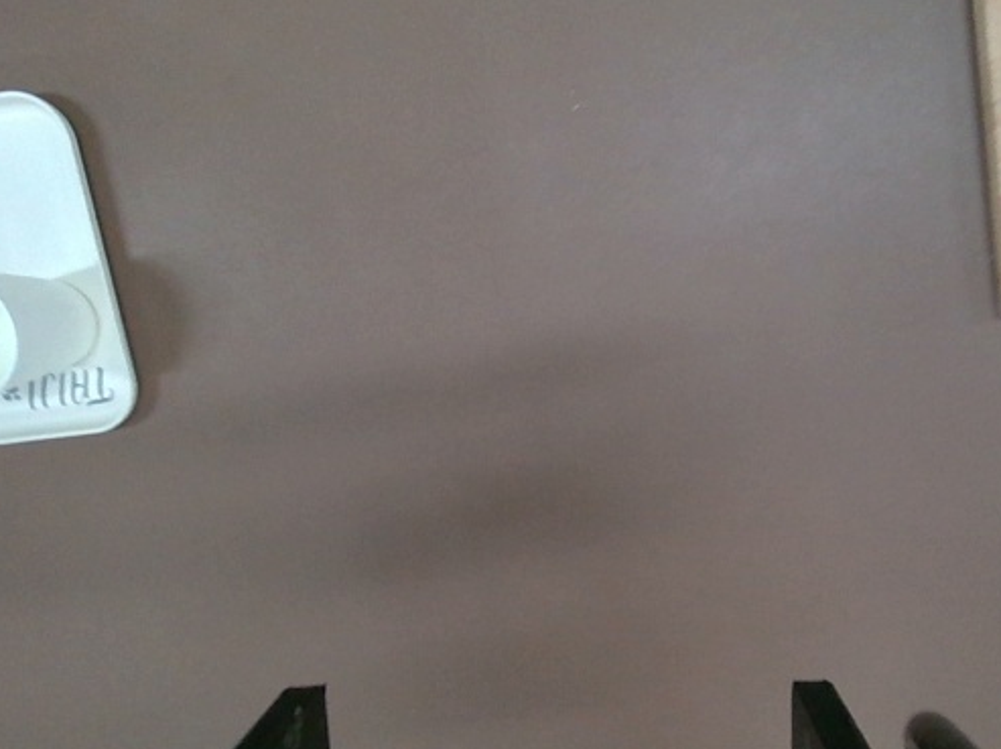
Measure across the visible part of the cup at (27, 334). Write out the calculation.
Physical size: about 6.5 cm
Edge pixels: (27, 277), (27, 380)
Apparent size = 380 - 277 = 103 px
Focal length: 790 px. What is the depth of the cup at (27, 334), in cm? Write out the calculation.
Distance = focal length * physical size / apparent size = 790 * 6.5 / 103 = 49.9 cm
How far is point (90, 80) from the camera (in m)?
0.491
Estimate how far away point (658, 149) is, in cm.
48.1
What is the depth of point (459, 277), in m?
0.504
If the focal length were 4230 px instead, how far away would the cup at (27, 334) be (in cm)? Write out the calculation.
Distance = focal length * physical size / apparent size = 4230 * 6.5 / 103 = 266.9 cm
